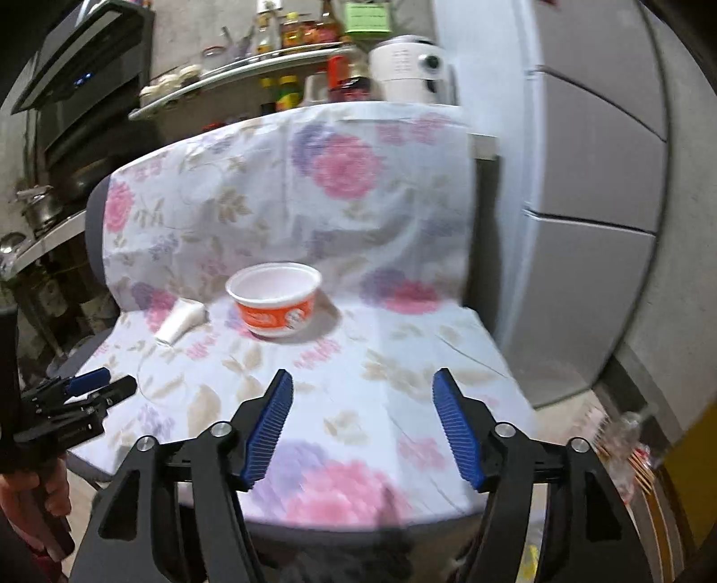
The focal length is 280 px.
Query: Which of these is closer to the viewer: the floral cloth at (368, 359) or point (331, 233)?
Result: floral cloth at (368, 359)
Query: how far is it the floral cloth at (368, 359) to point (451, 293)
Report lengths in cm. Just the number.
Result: 22.0
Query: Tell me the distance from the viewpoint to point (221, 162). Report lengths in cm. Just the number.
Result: 38.1
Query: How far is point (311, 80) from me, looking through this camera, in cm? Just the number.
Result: 59.1
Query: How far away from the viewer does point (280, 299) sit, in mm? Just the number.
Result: 355
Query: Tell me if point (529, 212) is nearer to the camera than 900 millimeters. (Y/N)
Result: Y.
